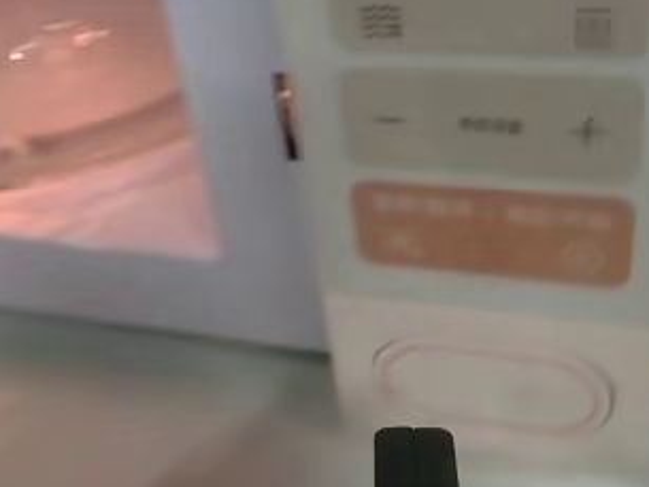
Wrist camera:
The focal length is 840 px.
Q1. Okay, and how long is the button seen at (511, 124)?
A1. 58 millimeters

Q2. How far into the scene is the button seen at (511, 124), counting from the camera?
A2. 163 millimeters

